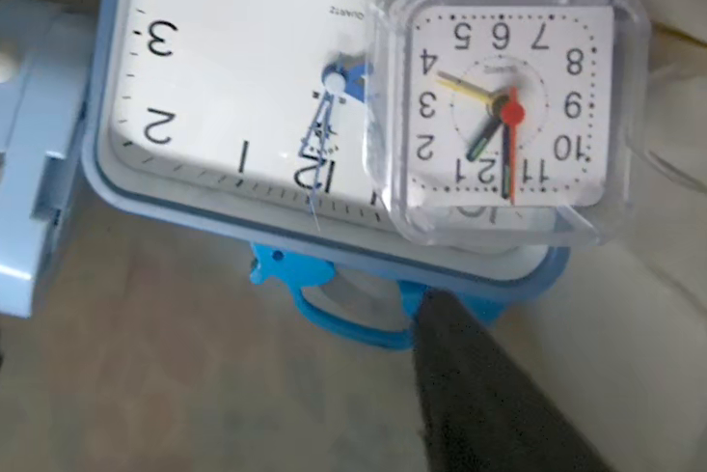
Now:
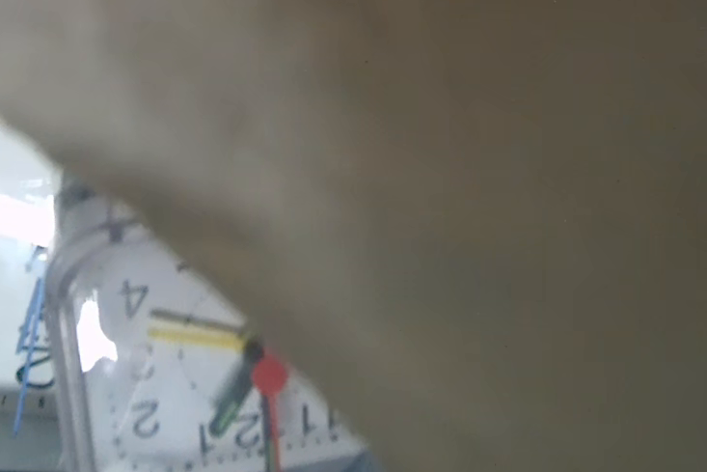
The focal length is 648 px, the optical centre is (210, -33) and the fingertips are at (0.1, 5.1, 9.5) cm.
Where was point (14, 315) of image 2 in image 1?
[300, 129]
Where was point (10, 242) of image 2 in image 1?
[303, 77]
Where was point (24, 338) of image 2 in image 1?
[304, 148]
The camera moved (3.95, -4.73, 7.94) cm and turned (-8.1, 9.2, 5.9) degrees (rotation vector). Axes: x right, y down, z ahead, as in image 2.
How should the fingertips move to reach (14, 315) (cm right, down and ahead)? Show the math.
In image 1: (300, 129)
Lens distortion: small
Without the rotation = (300, 129) rotated by (8.1, -9.2, -5.9) degrees = (205, 29)
Disparity in y = 29 - 315 = -286 px
Pixels from centre = 29 - (-33) = 62 px
Depth = (focal length * move down - pixels from centre * move ahead) / disparity = (648 * (-4.73) - 62 * 7.94) / (-286) = (-3065.04 - 492.28) / (-286) = -3557.32 / (-286) = 12.4 cm
Right of the camera ≈ -3.7 cm
Down from the camera ≈ 6.2 cm
From the fingertips = (right, down, depth) - fingertips = (-3.7, 6.2, 12.4) - (0.1, 5.1, 9.5) = (-3.8, 1.1, 2.9) cm
Between the fingers? no
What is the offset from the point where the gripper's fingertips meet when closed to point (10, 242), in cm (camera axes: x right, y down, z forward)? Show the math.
In image 1: (303, 77)
Lens distortion: small
Without the rotation = (303, 77) rotated by (8.1, -9.2, -5.9) degrees = (204, -21)
Disparity in y = -21 - 242 = -263 px
Pixels from centre = -21 - (-33) = 12 px
Depth = (focal length * move down - pixels from centre * move ahead) / disparity = (648 * (-4.73) - 12 * 7.94) / (-263) = (-3065.04 - 95.28) / (-263) = -3160.32 / (-263) = 12.0 cm
Right of the camera ≈ -3.7 cm
Down from the camera ≈ 4.8 cm
From the fingertips = (right, down, depth) - fingertips = (-3.7, 4.8, 12.0) - (0.1, 5.1, 9.5) = (-3.8, -0.3, 2.5) cm
Between the fingers? no
